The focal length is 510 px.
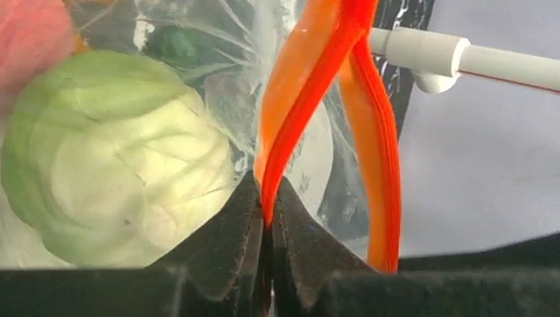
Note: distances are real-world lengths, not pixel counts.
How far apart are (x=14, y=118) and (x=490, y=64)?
33.2 centimetres

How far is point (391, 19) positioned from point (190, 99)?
21.30 inches

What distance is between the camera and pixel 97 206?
18.0cm

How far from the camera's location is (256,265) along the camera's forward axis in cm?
9.3

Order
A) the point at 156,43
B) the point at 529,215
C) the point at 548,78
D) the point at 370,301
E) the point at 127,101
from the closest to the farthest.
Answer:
1. the point at 370,301
2. the point at 127,101
3. the point at 156,43
4. the point at 548,78
5. the point at 529,215

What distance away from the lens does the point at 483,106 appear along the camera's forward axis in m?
0.784

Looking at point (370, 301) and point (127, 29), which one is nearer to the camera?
point (370, 301)

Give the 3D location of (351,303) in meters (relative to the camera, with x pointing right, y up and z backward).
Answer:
(0.005, -0.009, -0.034)

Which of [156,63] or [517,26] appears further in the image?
[517,26]

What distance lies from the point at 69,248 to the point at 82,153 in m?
0.039

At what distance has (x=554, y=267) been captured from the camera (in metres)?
0.169

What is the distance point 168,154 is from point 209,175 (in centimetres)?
1.8

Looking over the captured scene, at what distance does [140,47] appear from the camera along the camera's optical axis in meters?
0.213

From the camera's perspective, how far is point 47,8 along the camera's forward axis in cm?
20.1

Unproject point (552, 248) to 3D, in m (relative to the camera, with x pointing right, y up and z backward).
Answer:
(0.092, -0.030, -0.173)

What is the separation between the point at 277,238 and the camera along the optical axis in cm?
9.7

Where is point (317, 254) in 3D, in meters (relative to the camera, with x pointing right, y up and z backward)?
(0.006, -0.016, -0.088)

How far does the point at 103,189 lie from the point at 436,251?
0.736m

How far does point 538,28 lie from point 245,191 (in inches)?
29.68

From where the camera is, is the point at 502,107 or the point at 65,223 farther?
the point at 502,107

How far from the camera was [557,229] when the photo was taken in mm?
725

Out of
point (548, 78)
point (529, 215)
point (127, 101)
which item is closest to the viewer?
point (127, 101)

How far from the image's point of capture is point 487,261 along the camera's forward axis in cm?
18.3
